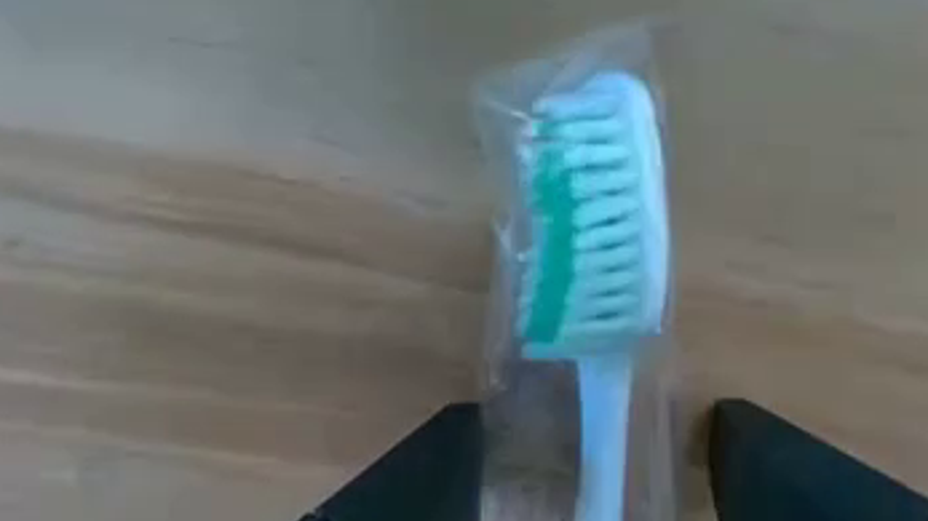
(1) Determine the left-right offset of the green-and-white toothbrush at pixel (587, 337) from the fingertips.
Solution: 0.4cm left
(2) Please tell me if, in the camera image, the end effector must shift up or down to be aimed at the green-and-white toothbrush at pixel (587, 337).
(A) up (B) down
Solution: (A)
